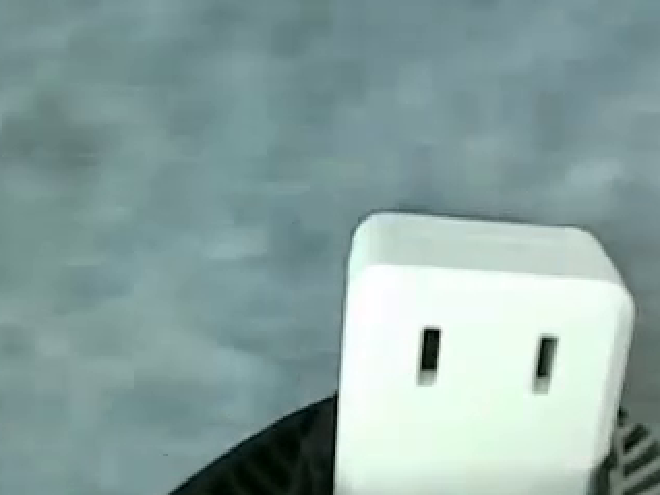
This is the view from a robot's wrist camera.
**Need depth of the surface at 191,394 from the camera. Report lengths in inches.**
4.8 inches

**Distance between the surface at 112,123 and the surface at 191,394 please
Report lengths in inches.**
1.5 inches

**How far is the surface at 61,274 to the surface at 44,23 (inches)?**
1.2 inches

**What's the camera depth reading for the surface at 646,326 (inches)?**
4.5 inches

**Distance of the surface at 392,309 from the lens (inches)?**
3.9 inches

**What's the distance between the surface at 133,290 and the surface at 646,326 (inches)?**
2.5 inches

**How far into the scene is the surface at 112,123, counting from the camera (inches)?**
4.2 inches

**At what distance from the camera does the surface at 44,23 appear (inches)?**
4.0 inches

